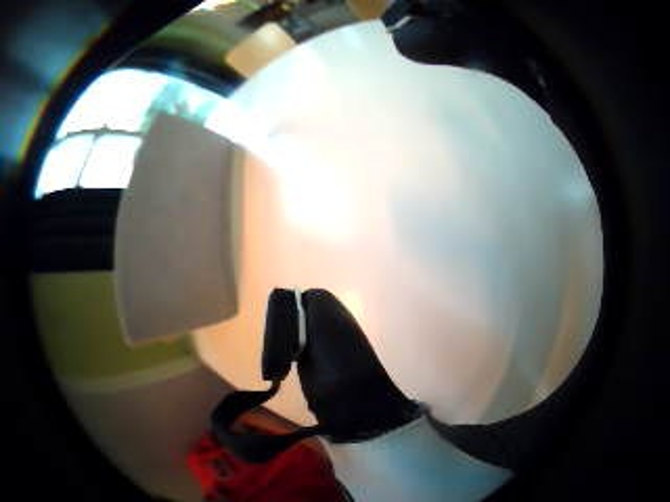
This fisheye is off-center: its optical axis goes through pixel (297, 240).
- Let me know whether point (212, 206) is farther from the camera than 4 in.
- Yes.
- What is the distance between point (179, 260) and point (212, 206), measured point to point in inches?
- 3.7 in.
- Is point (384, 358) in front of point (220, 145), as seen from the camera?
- Yes.
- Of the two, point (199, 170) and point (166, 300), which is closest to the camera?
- Point (166, 300).
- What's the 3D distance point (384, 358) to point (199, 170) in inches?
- 12.8 in.
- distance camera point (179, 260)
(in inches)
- 7.0 in.
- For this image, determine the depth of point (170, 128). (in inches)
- 6.2 in.
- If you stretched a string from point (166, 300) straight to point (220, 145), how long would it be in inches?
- 9.8 in.
